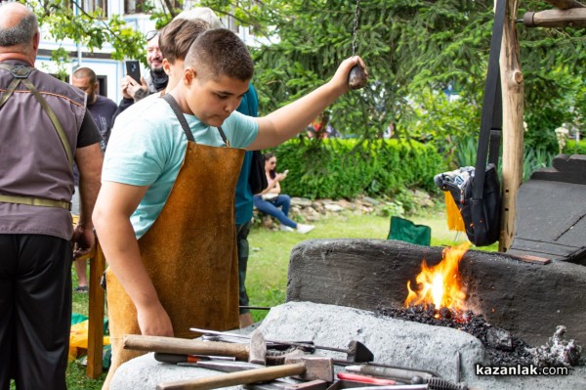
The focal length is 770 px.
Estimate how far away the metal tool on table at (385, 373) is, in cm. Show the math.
Edges: (345, 367), (430, 379)
Actual span: about 25.5 cm
Span in pixels = sqrt((430 - 345)^2 + (379 - 367)^2) = 86 px
Distance from the camera = focal length * actual span / span in pixels = 770 * 25.5 / 86 = 228.3 cm
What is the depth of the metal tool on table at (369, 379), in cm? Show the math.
Edges: (336, 375), (395, 384)
Actual span: about 17.4 cm
Span in pixels = sqrt((395 - 336)^2 + (384 - 375)^2) = 60 px
Distance from the camera = focal length * actual span / span in pixels = 770 * 17.4 / 60 = 223.3 cm
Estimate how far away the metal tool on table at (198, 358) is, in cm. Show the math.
Edges: (154, 356), (236, 360)
Actual span: about 25.5 cm
Span in pixels = sqrt((236 - 154)^2 + (360 - 356)^2) = 82 px
Distance from the camera = focal length * actual span / span in pixels = 770 * 25.5 / 82 = 239.5 cm
